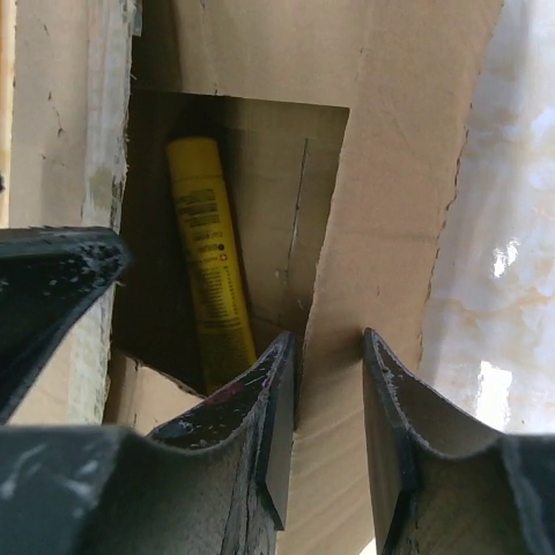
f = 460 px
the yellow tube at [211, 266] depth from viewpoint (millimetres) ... 220
